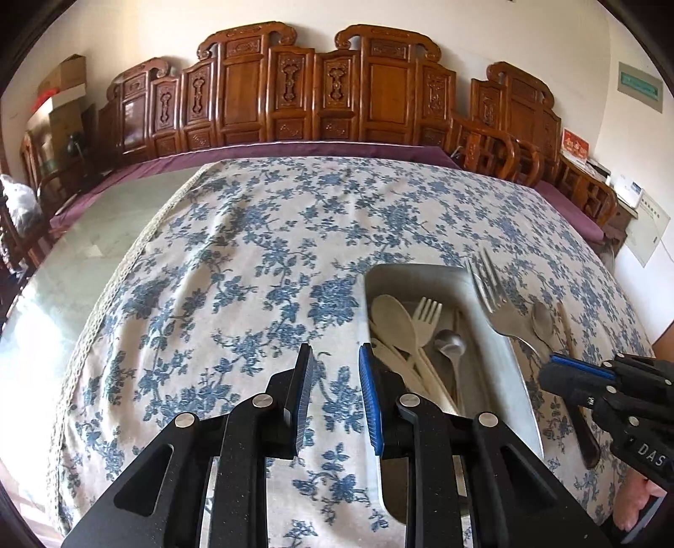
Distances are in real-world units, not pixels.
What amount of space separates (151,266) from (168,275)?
4.5cm

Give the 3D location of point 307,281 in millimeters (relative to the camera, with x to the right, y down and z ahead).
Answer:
(-33, -6, 287)

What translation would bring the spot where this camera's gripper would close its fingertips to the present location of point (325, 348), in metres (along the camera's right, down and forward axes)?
(-0.010, 0.021, 0.100)

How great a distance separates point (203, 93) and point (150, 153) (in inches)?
18.11

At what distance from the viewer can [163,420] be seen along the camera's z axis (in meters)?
0.17

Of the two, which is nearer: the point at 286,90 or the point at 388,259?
the point at 388,259

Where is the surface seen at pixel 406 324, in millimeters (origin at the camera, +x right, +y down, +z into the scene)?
(65, 35, 236)

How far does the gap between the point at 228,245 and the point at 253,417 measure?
0.996ft

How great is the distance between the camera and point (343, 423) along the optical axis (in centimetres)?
18.4

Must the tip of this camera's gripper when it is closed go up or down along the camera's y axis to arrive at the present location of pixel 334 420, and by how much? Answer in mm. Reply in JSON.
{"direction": "down", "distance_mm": 70}

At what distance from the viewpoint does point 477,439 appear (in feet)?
0.19

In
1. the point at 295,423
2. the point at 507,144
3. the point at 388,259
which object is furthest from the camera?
the point at 507,144

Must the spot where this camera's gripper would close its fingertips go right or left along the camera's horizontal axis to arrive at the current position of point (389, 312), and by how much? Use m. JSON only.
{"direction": "right", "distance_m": 0.050}

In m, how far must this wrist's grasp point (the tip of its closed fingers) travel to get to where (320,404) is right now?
0.09

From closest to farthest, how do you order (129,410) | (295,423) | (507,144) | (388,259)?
1. (295,423)
2. (129,410)
3. (388,259)
4. (507,144)

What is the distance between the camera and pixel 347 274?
29.9 centimetres

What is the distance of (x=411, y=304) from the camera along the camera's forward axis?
10.02 inches

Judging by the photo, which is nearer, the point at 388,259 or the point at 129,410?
the point at 129,410

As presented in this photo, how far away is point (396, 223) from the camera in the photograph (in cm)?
38.3

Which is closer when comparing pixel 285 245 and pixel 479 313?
pixel 479 313

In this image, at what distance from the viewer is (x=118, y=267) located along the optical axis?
29.2 centimetres

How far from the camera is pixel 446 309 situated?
0.26 meters

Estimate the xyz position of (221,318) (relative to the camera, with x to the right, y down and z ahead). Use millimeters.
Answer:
(-119, 32, 247)

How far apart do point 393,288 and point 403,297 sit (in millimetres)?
17

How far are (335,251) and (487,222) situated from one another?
11.94 inches

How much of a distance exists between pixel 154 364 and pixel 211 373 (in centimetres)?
6.7

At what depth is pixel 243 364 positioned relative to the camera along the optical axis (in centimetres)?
21.4
